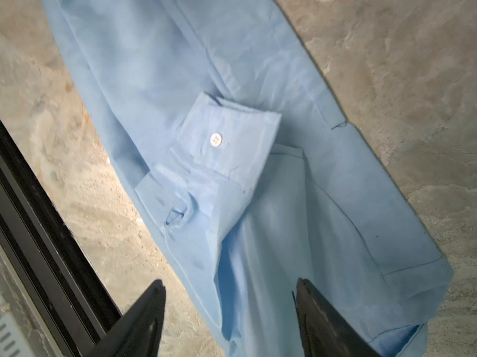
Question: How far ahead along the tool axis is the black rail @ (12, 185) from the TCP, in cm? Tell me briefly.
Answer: The black rail @ (12, 185): 16 centimetres.

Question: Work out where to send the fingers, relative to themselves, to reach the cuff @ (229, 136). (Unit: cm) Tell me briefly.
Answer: Roughly 0 centimetres right, 4 centimetres up and 10 centimetres forward.

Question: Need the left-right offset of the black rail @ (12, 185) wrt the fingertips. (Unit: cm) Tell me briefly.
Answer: Should be 27 centimetres left.

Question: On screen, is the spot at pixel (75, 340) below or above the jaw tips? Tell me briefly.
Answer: In the image, the spot at pixel (75, 340) is below the jaw tips.

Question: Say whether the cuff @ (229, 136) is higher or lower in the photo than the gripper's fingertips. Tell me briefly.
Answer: In the photo, the cuff @ (229, 136) appears higher than the gripper's fingertips.

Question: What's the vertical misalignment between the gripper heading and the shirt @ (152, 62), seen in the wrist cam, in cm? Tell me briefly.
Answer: About 9 centimetres up.

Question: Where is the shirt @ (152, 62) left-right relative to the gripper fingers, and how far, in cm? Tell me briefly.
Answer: About 8 centimetres left, I think.

